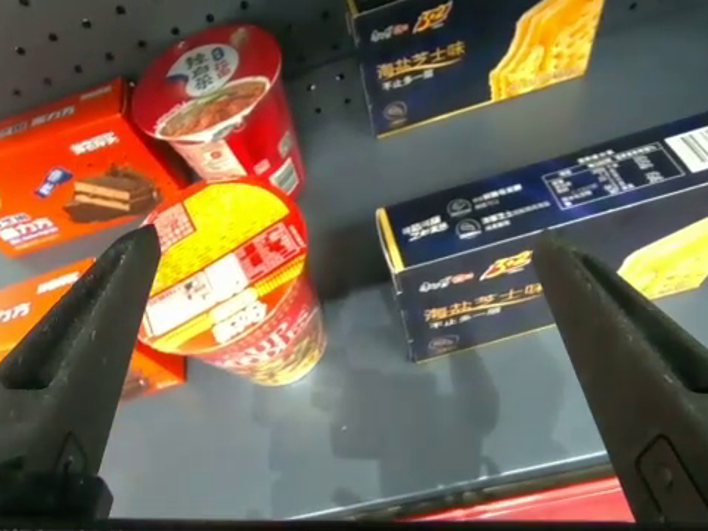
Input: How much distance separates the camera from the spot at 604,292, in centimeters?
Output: 10.4 centimeters
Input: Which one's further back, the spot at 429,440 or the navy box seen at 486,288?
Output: The spot at 429,440
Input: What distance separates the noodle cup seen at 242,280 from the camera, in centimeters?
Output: 21.3 centimeters
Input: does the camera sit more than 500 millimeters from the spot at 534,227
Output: No
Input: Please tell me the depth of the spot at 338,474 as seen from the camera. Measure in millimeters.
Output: 268 millimeters
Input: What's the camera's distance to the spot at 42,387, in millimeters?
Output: 74 millimeters
